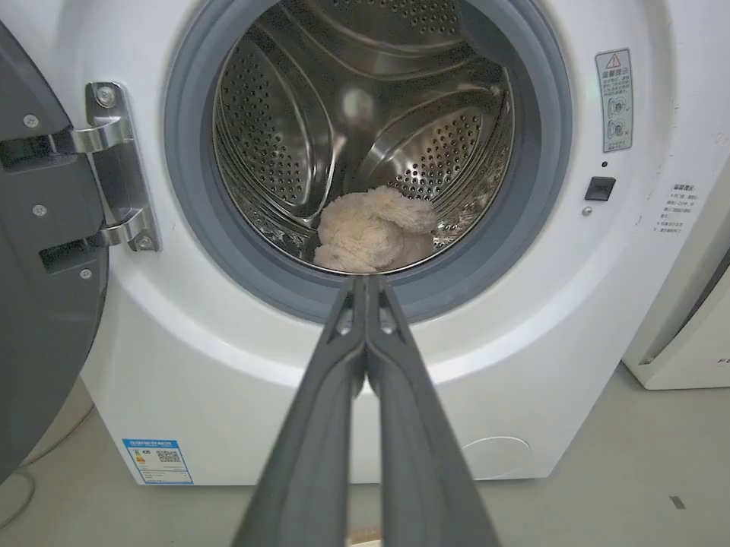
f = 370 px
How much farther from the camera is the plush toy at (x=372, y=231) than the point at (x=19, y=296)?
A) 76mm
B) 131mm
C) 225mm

C)

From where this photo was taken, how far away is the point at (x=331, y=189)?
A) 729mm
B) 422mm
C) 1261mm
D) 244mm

A)

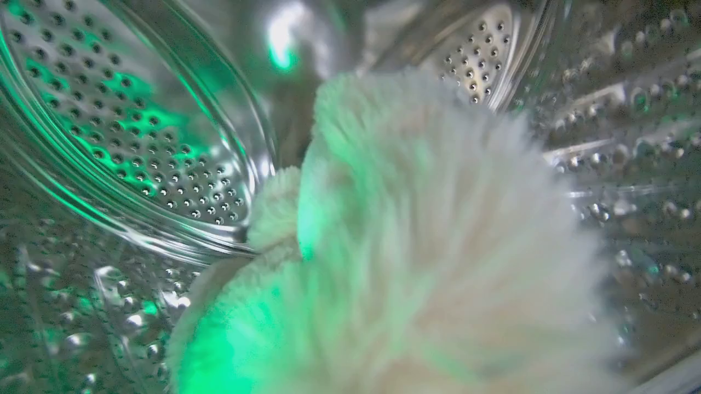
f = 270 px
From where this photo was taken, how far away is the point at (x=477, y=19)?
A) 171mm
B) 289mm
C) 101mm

B)

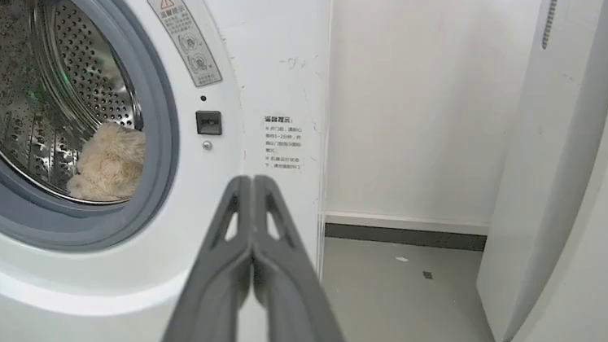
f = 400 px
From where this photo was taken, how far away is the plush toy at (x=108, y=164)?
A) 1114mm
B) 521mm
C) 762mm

B)

